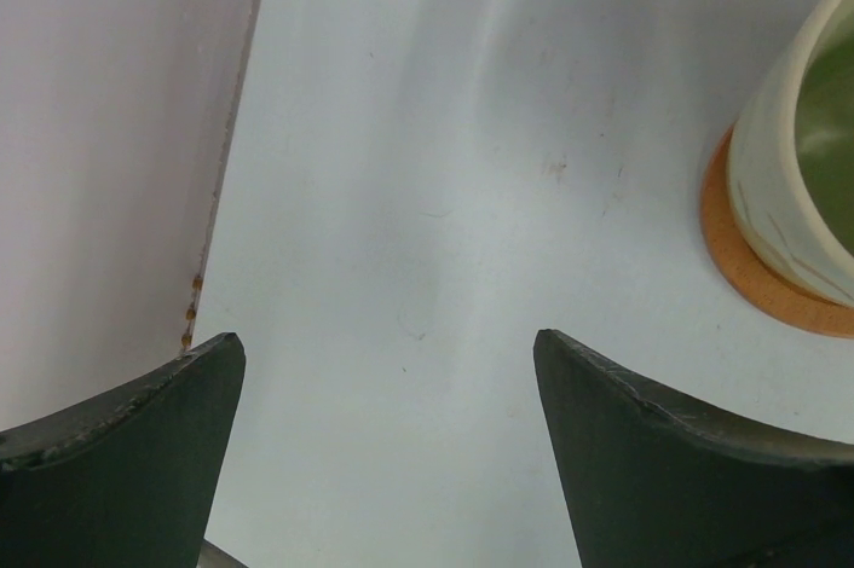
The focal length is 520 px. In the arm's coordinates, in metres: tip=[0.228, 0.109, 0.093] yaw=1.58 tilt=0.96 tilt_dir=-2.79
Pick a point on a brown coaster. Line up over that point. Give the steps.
Brown coaster: pixel (796, 307)
Where the gripper would land: (472, 325)
Gap right in the image ≈ 0.112 m
Gap up in the image ≈ 0.010 m
Image right, in the arm's axes = (cos(yaw), sin(yaw)) = (cos(1.58), sin(1.58)) = (-0.009, 1.000)
Image up, in the arm's axes = (-sin(yaw), cos(yaw)) = (-1.000, -0.009)
Move = gap right · image right + gap up · image up = 0.112 · (-0.009, 1.000) + 0.010 · (-1.000, -0.009) = (-0.011, 0.112) m
Target = tip + move = (0.228, 0.109) + (-0.011, 0.112) = (0.217, 0.221) m
Length of the move = √((-0.011)² + 0.112²) = 0.113 m
Lined up already (within 0.02 m)? 0.113 ≥ 0.02, so no
